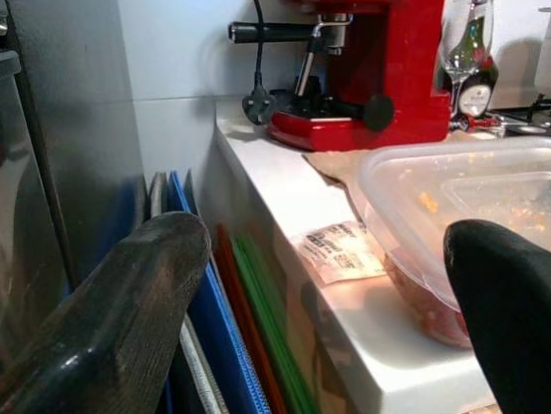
In this photo, of the surface at x=401, y=122 and the surface at x=214, y=282, the one closer to the camera is the surface at x=214, y=282.
The surface at x=160, y=30 and the surface at x=430, y=24 differ in depth, and the closer of them is the surface at x=430, y=24.
Taking the surface at x=237, y=410 as the reference, the surface at x=379, y=125 is farther away by 236 mm.
From the lens, the surface at x=427, y=26 is about 524 mm away.
The segment joining the surface at x=237, y=410 and the surface at x=379, y=125 has a length of 387 mm.
The surface at x=427, y=26 lies at a distance from the surface at x=160, y=30 of about 401 mm.
